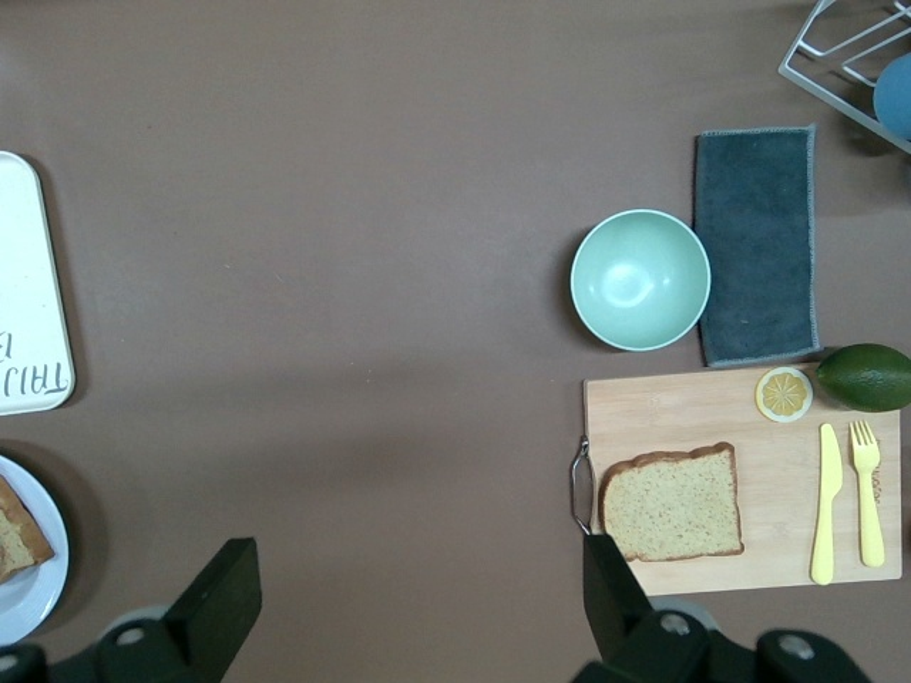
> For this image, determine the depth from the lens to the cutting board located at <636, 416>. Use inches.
Approximately 22.4 in.
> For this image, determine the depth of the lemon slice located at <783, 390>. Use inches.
Approximately 22.3 in.
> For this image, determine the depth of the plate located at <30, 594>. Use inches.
Approximately 21.9 in.
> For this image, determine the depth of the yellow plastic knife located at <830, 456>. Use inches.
Approximately 22.5 in.
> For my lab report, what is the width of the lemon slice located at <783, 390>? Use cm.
Approximately 6.0 cm.
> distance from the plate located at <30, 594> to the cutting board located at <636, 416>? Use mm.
Approximately 647 mm.
